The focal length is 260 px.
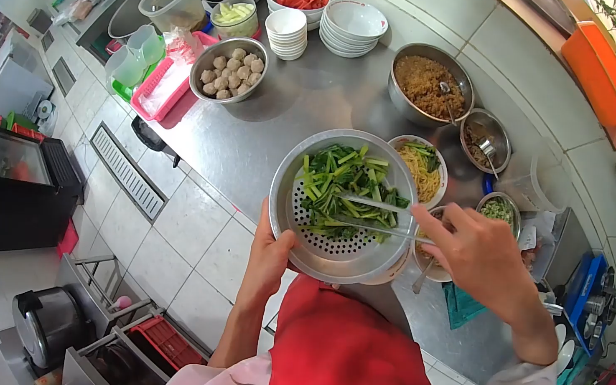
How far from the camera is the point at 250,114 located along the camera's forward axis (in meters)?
0.60

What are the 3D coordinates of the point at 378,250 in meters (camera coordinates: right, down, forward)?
(0.115, 0.093, 0.398)

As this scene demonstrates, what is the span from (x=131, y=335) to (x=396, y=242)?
1.38m

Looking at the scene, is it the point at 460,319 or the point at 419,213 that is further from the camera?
the point at 460,319

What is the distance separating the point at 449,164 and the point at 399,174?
0.37 m

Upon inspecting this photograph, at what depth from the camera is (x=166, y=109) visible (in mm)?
587

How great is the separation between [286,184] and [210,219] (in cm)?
126.2

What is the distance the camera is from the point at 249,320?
1.036 feet

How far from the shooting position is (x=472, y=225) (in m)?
0.20

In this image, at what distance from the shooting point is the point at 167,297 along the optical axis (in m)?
1.44

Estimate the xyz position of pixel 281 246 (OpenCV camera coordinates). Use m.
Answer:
(-0.035, 0.068, 0.321)

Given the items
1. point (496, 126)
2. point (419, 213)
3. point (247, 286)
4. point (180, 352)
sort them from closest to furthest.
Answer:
point (419, 213), point (247, 286), point (496, 126), point (180, 352)

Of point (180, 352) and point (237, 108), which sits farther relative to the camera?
point (180, 352)

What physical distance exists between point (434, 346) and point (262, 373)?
0.52 meters

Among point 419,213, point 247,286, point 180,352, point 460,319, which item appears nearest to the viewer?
point 419,213

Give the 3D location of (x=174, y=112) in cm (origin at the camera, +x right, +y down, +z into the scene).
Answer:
(-36.5, -22.5, 61.2)

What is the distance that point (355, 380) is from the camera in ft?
0.69

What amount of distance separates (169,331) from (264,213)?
1.39 meters

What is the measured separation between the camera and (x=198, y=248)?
145.3 cm

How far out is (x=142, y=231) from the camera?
4.918ft

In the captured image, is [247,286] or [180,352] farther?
[180,352]

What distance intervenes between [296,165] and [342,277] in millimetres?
177

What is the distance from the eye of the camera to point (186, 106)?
61.3 cm
